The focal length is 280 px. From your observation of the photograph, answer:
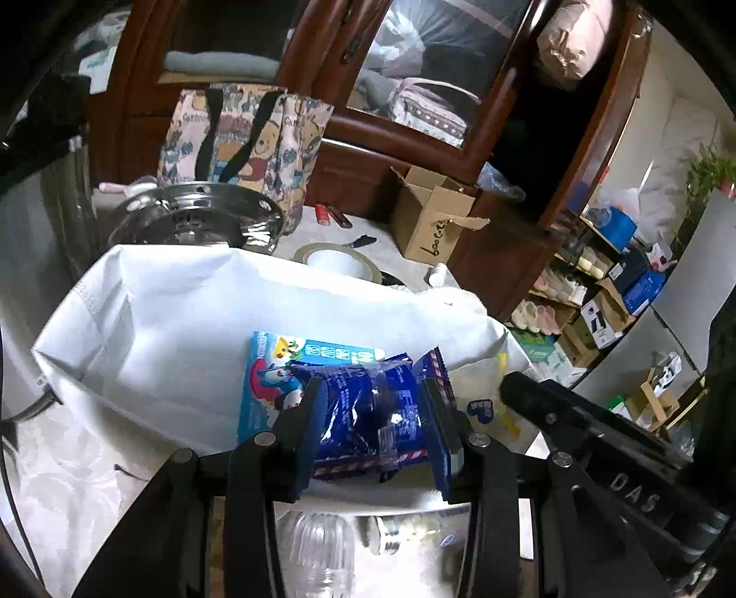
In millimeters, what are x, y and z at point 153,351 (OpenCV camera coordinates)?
(-188, 32, 190)

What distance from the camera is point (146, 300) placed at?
168mm

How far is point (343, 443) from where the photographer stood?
127 millimetres

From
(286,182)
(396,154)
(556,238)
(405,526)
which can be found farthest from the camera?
(556,238)

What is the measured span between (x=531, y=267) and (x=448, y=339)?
0.677 meters

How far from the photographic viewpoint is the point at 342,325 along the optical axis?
0.730 feet

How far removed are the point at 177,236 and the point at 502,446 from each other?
38.0 cm

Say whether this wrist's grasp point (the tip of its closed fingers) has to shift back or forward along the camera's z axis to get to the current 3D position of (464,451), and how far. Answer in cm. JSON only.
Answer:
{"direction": "back", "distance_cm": 5.5}

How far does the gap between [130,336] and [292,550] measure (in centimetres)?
20.7

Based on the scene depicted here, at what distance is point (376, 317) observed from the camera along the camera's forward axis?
22.6 cm

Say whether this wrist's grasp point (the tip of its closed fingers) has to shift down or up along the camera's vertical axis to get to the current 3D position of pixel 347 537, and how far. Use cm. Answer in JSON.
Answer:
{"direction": "down", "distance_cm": 12.3}

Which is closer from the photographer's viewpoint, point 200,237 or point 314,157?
point 200,237

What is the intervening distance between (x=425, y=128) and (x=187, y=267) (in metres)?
0.523

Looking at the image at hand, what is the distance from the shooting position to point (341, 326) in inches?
8.79

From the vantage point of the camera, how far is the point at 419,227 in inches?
17.99

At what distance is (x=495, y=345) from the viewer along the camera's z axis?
25.6 centimetres

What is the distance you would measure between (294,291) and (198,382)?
10.9cm

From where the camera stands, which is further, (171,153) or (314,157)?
(314,157)

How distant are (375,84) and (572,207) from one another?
20.92 inches

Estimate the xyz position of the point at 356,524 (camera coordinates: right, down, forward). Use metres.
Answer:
(-0.011, 0.152, 0.163)

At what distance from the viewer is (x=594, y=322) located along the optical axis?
3.597 ft

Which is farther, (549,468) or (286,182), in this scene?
(286,182)

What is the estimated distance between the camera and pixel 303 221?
1.584 ft

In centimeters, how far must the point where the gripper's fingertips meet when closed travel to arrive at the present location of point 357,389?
1.4

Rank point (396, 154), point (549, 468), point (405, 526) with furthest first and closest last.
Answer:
point (396, 154) → point (405, 526) → point (549, 468)

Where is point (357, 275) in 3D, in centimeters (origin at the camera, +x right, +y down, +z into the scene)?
(-1.8, -4.7, 35.1)

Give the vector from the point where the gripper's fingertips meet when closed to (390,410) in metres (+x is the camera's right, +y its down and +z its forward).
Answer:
(0.010, 0.014, 0.008)
